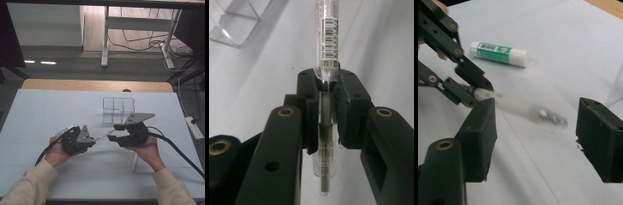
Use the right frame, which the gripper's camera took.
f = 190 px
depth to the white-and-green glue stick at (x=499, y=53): 0.28m.
